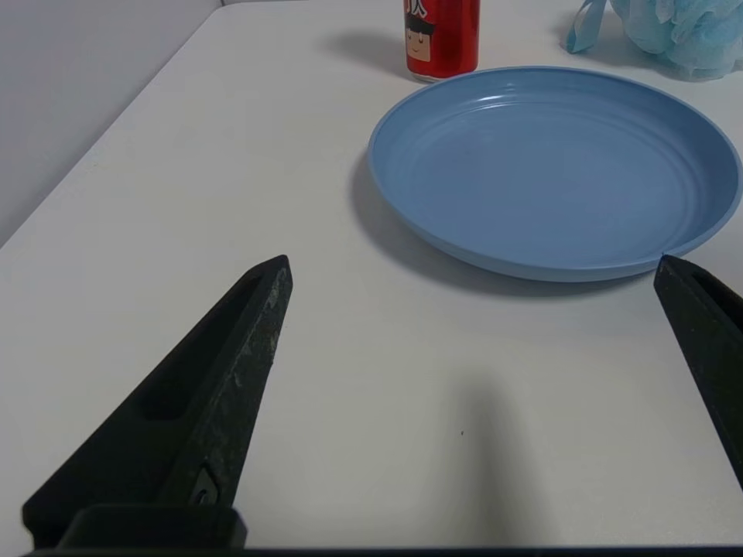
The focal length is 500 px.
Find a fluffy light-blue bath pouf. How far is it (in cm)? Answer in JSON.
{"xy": [700, 33], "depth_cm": 35.8}
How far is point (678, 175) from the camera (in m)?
0.28
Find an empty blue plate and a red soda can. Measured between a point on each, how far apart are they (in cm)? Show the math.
Empty blue plate: pixel (557, 171), depth ≈ 29.4 cm
Red soda can: pixel (441, 37), depth ≈ 36.5 cm
Offset in the image plane ≈ 13.3 cm
Depth offset = 36.5 - 29.4 = 7.1 cm
Total distance = sqrt(offset in the image plane^2 + depth offset^2) = sqrt(13.3^2 + 7.1^2) = 15.1 cm
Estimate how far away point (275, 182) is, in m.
0.31
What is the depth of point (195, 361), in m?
0.09
